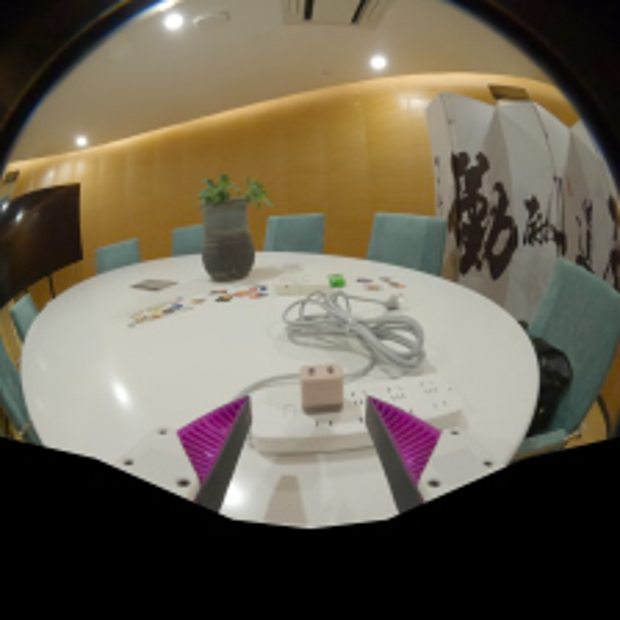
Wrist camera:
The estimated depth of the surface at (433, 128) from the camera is 1112 millimetres.
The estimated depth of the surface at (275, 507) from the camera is 151 millimetres.
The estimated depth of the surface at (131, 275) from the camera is 1178 millimetres.
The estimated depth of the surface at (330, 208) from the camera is 2669 millimetres.
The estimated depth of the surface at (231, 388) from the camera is 307 millimetres.
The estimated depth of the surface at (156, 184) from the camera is 2542 millimetres.
